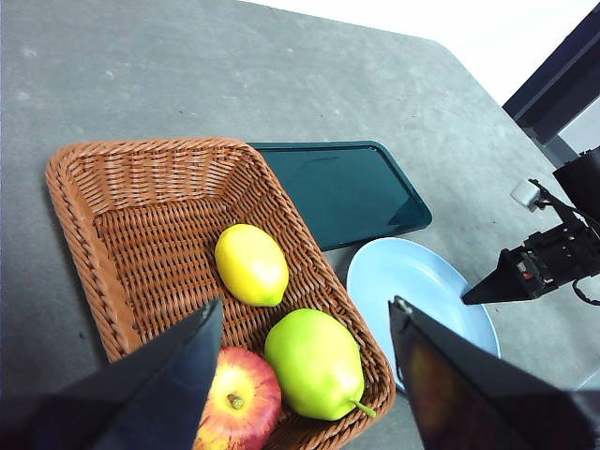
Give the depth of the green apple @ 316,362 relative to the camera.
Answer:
Around 303mm.
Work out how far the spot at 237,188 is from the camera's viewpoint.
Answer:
Around 444mm.
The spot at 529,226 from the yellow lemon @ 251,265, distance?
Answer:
Around 585mm.
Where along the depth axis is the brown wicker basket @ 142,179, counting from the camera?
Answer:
Around 392mm.
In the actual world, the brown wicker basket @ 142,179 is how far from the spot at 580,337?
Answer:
Around 622mm.
